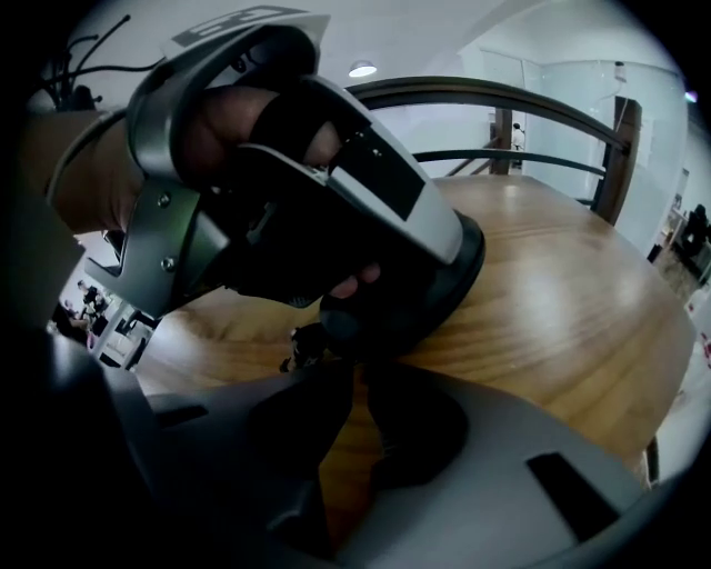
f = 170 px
[request] At what distance from the camera does the case at (x=466, y=266) appear, in m?
[reply] 0.095
[request] Roughly how far is point (x=513, y=278) from point (x=474, y=375) in the actual scene, in m?
[reply] 0.109
[request] How far from the camera would you say point (x=216, y=346) is, in m?
[reply] 0.161
